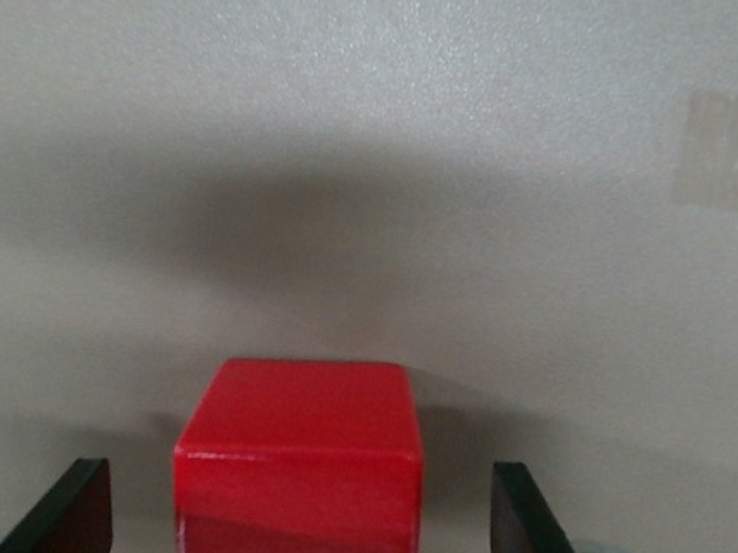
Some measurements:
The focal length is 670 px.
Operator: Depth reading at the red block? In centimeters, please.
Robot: 13.1
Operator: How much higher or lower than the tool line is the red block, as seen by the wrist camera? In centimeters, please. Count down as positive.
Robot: -2.0
